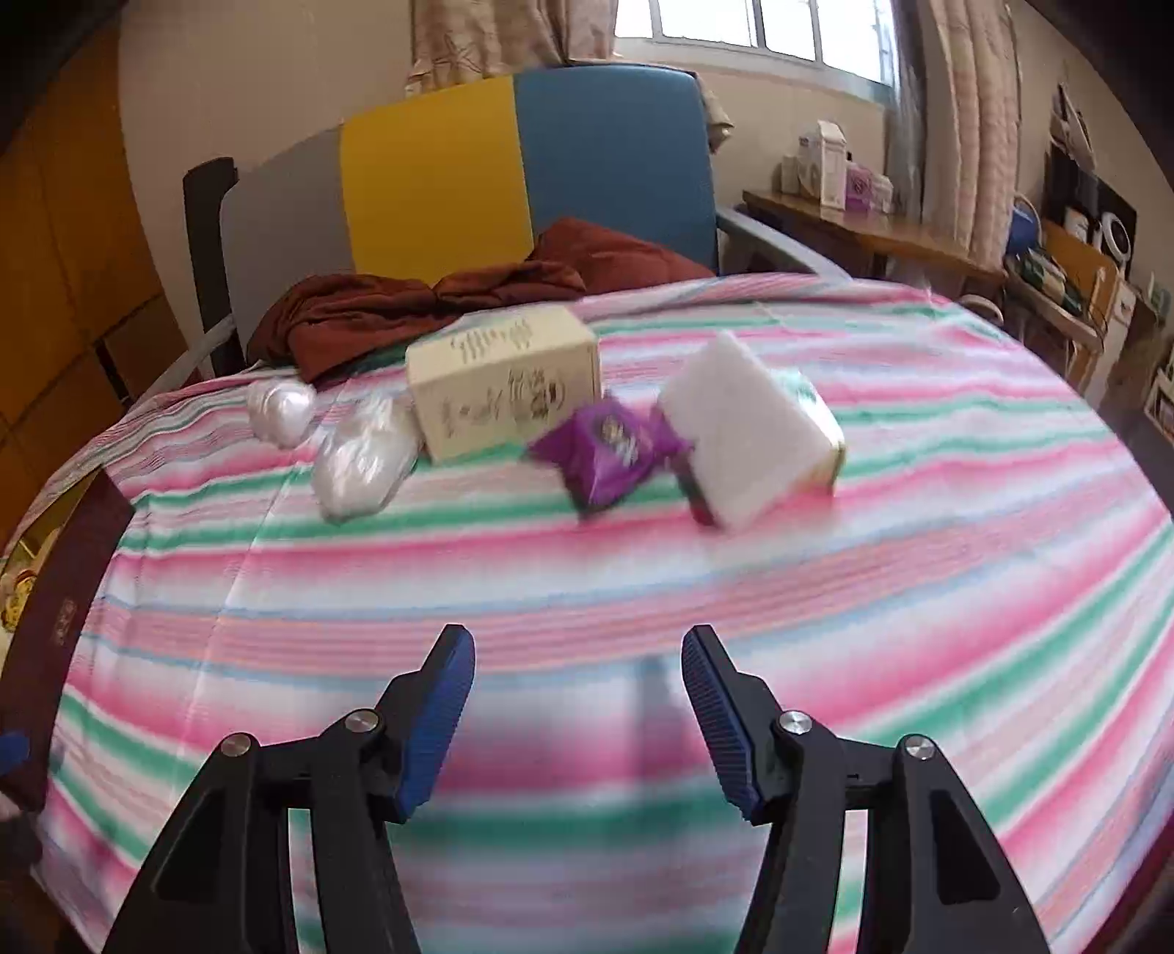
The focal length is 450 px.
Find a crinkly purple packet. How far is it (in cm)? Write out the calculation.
Location: (602, 448)
Endpoints: (579, 409), (637, 487)
Size in the image = √((637 - 579)² + (487 - 409)²) = 97 px
Actual size ≈ 4.5 cm
Distance from the camera = focal length · actual size / size in the image = 450 · 4.5 / 97 = 20.9 cm
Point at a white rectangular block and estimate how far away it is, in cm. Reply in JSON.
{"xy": [749, 434], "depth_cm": 17.9}
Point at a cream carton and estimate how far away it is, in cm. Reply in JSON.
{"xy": [507, 382], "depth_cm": 21.2}
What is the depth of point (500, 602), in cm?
16.8
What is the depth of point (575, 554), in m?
0.182
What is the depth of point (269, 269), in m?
0.736
